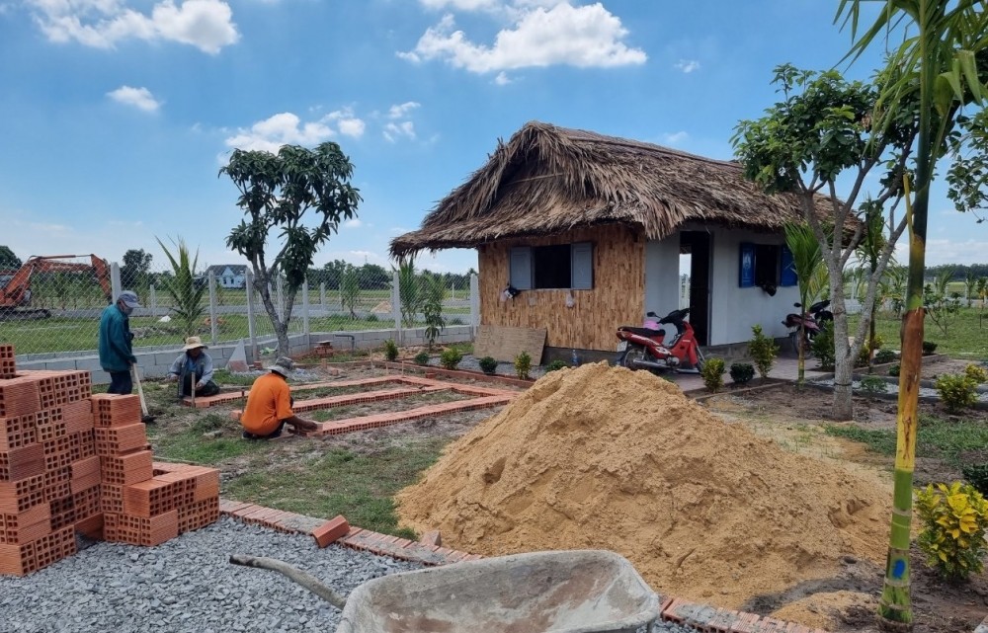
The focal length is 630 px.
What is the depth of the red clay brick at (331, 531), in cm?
384.6
